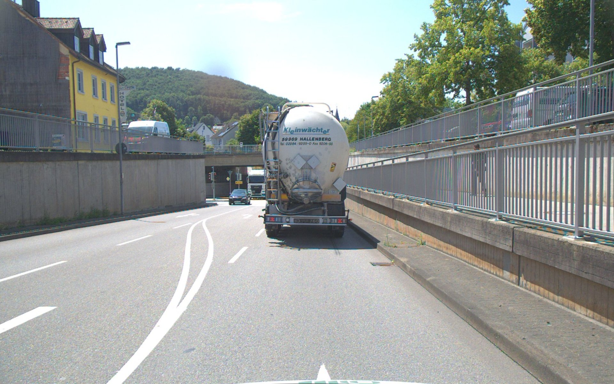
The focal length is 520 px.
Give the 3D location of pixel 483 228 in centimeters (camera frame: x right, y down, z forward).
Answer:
(285, 64, 862)

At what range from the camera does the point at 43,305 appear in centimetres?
667

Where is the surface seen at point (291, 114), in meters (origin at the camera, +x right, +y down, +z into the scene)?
(-0.57, -1.99, 14.38)

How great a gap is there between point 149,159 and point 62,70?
534 inches

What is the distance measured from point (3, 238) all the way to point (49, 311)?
9.70 meters

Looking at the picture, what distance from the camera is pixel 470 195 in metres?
9.82

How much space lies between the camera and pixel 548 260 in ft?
20.7

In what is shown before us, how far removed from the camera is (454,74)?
26947mm

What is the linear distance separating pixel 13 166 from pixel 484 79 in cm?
2388

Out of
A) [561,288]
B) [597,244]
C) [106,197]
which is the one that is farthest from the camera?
[106,197]

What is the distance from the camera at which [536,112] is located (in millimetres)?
14932

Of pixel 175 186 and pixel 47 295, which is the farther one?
pixel 175 186

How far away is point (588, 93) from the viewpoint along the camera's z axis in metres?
12.2

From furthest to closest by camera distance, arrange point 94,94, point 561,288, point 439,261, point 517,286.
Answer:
point 94,94
point 439,261
point 517,286
point 561,288

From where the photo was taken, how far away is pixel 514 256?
24.9 ft

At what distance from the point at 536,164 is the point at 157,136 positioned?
3289 centimetres

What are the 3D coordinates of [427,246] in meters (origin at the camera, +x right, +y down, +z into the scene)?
(2.76, 1.32, 12.37)

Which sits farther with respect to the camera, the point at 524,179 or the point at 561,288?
the point at 524,179

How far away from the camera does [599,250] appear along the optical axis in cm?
527

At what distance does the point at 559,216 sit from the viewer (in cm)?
638

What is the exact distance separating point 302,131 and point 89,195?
13.2m

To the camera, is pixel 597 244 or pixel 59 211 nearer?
pixel 597 244

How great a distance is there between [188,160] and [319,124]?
30733 mm
